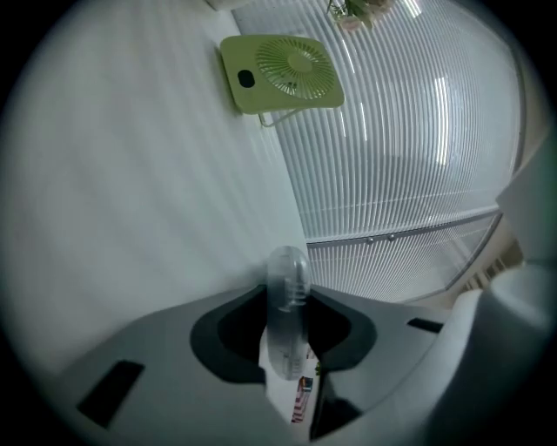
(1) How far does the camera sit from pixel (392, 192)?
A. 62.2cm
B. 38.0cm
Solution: B.
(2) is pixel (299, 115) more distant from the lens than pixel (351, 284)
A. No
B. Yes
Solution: A.
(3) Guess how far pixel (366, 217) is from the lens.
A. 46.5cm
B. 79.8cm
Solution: A.
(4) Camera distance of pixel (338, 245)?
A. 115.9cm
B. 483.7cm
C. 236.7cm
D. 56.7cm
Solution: D.
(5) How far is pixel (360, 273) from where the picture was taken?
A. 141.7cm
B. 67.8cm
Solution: B.
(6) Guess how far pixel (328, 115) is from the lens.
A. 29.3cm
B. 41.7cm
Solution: A.
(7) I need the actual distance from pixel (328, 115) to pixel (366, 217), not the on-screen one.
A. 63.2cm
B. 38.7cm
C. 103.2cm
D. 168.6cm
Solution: B.
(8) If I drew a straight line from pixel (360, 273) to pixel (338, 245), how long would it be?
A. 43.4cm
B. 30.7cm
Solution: B.
